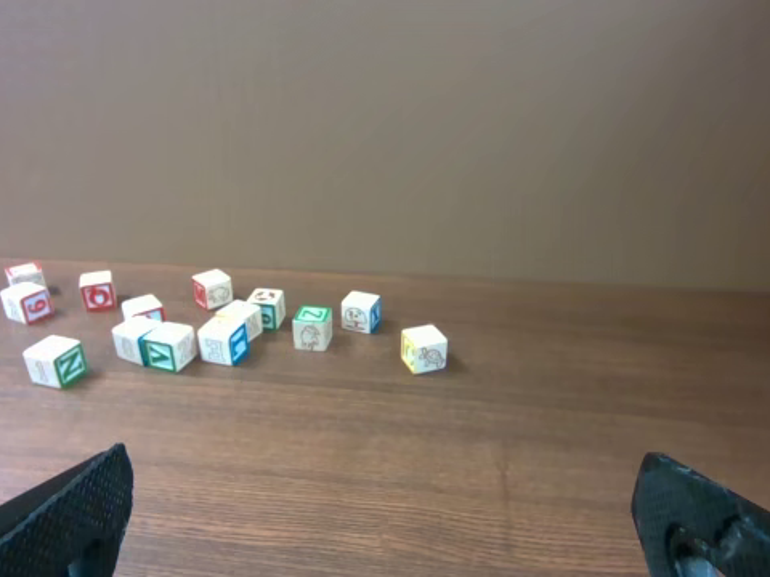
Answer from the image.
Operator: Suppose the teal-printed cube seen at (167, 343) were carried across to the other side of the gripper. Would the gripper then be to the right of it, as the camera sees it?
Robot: no
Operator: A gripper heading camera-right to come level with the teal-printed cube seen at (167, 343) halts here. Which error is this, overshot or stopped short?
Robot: overshot
